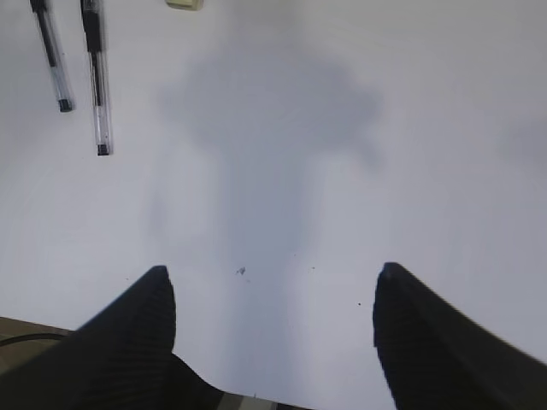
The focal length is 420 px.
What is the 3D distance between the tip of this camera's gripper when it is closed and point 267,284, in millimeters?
213

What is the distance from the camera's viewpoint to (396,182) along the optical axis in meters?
0.316

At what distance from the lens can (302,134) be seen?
32.3cm

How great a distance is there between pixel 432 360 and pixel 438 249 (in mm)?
250

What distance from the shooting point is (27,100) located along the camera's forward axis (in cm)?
34.7

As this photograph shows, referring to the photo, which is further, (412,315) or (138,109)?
(138,109)

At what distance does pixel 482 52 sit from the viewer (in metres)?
0.309

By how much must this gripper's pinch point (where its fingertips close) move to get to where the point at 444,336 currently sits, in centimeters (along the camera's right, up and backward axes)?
(3.3, -0.3, 4.1)

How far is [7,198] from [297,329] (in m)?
0.262

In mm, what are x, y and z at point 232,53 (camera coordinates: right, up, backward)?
(-34, 106, -328)

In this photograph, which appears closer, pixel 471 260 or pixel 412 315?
pixel 412 315

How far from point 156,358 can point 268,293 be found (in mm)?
231

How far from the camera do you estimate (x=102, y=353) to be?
0.249 feet

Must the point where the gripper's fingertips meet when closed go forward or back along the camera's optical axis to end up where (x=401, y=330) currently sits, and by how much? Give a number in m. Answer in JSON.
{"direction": "back", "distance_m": 0.023}

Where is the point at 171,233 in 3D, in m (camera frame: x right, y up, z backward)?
(-0.083, -0.036, -0.336)

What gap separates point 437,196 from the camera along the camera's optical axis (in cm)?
31.3

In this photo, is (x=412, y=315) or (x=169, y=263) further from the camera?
(x=169, y=263)

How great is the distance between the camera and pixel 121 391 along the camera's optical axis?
82 millimetres

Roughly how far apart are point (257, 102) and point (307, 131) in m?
0.045

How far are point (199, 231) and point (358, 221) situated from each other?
125 millimetres

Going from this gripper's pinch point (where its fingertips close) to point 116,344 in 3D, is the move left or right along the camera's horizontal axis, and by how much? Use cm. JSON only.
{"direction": "left", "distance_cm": 2.9}

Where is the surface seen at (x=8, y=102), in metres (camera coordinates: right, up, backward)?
(-0.220, 0.071, -0.349)

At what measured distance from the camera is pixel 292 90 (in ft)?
1.061

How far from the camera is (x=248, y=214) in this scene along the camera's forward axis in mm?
329

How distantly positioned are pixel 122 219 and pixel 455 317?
0.300 meters
